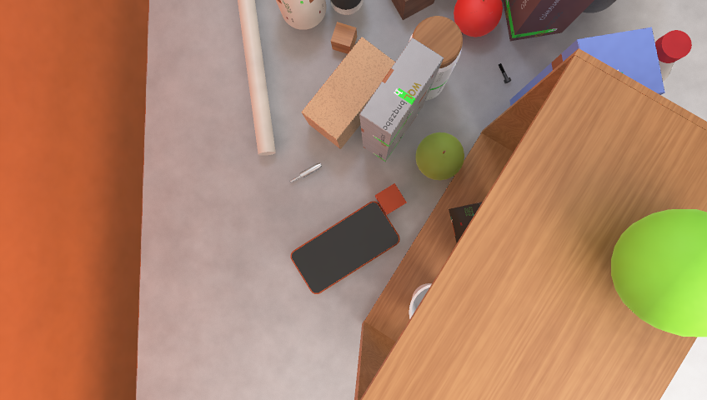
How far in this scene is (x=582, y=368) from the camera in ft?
1.000

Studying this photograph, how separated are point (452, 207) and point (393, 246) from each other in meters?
0.098

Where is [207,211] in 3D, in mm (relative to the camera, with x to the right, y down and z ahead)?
(-211, 16, 606)

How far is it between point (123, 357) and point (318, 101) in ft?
2.013

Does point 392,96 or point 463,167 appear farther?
point 463,167

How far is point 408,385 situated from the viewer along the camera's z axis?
309 mm

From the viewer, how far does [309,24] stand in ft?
1.959

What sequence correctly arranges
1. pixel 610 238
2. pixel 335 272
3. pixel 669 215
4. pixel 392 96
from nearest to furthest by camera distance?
pixel 669 215
pixel 610 238
pixel 392 96
pixel 335 272

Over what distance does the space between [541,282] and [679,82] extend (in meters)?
0.478

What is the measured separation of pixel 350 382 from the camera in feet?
1.914

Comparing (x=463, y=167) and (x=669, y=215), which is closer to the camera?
(x=669, y=215)

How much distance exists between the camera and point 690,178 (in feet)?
1.014

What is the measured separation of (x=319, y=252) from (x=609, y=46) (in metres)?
0.410

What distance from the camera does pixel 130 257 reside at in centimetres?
79.7

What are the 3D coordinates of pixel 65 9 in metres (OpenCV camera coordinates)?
(-0.430, -0.285, 0.627)

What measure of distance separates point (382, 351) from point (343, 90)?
32.4 centimetres

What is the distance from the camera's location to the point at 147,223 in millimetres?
609

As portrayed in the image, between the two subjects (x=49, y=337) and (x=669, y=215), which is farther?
(x=49, y=337)

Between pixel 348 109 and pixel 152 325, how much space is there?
413 mm

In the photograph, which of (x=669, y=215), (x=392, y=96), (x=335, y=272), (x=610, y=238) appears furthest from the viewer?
(x=335, y=272)

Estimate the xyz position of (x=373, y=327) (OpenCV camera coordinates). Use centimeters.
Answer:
(2.7, 17.6, 58.1)

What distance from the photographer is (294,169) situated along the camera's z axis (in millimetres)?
604

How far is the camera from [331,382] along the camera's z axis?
585 millimetres
